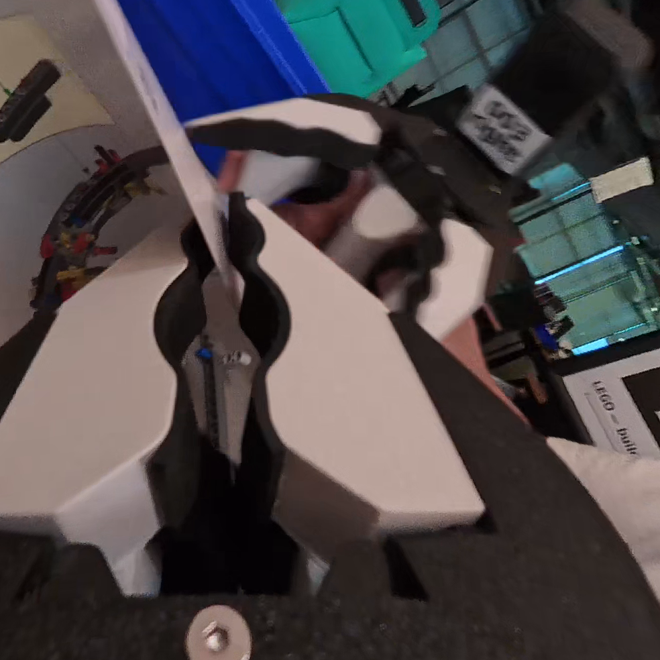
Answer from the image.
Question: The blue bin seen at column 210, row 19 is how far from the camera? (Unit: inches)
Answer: The camera is separated from the blue bin seen at column 210, row 19 by 14.0 in.

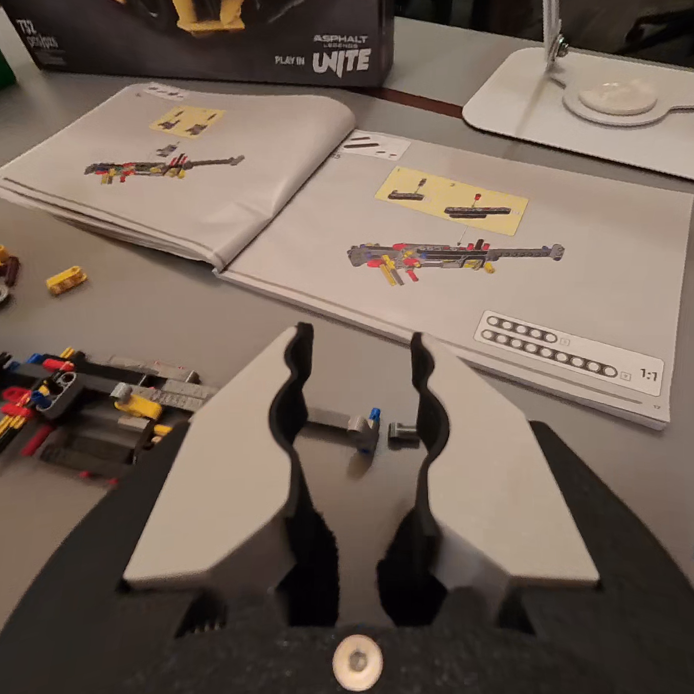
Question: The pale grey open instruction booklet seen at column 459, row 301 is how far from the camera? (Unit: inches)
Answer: The camera is separated from the pale grey open instruction booklet seen at column 459, row 301 by 9.7 in.

